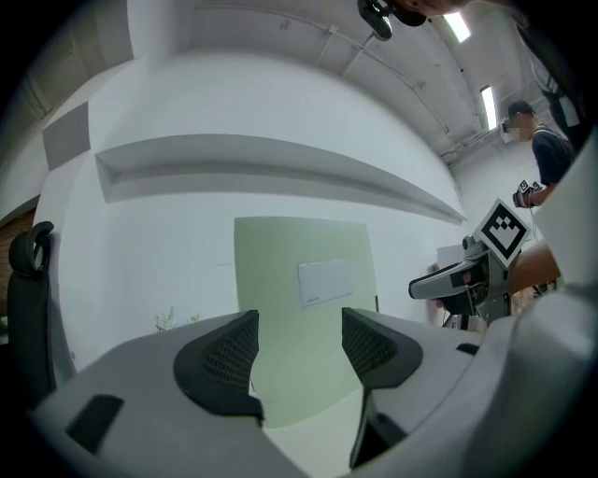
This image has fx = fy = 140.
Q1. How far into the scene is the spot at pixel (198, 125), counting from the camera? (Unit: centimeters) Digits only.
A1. 35.9

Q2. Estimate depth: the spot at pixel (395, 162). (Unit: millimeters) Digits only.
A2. 769

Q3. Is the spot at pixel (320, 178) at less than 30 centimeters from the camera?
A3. No.

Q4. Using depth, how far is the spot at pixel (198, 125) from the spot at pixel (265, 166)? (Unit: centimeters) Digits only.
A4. 32.8

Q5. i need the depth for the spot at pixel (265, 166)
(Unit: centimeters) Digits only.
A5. 60.3

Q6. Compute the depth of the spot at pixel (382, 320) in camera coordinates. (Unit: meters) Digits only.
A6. 0.065

